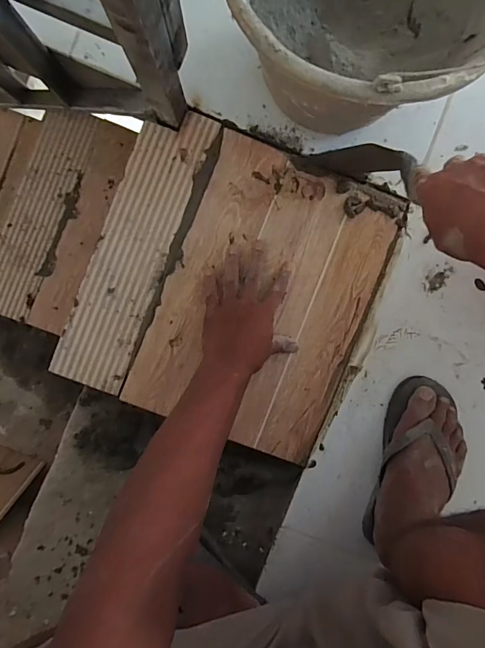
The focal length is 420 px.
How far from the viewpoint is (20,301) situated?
2.543 feet

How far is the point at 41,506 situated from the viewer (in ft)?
2.152

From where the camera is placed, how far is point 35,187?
0.753 metres

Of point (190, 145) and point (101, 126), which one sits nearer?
point (190, 145)

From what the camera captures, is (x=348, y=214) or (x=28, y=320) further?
(x=28, y=320)

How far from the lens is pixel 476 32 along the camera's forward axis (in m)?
0.417

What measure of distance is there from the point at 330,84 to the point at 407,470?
0.458 m

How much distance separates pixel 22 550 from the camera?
65.3 centimetres

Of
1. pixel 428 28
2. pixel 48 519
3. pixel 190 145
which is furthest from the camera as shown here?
pixel 48 519

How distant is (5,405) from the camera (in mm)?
847

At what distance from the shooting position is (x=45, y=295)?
0.772 meters

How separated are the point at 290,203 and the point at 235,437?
0.336 m

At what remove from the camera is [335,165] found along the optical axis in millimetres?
563

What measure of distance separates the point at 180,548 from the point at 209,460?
76mm

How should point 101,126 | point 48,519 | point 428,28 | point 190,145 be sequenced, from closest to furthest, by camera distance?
point 428,28, point 190,145, point 48,519, point 101,126

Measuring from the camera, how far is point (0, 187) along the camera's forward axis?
3.142ft

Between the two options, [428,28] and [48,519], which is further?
[48,519]

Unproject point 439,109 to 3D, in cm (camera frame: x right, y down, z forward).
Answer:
(27.6, -30.1, 55.9)

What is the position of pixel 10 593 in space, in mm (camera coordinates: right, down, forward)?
(-342, 396, 649)

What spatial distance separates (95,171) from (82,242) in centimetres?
13.2

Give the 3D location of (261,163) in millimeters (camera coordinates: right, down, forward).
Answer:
(26, -221, 559)

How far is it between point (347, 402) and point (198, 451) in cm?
28.4

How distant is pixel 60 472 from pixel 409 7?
0.784 meters
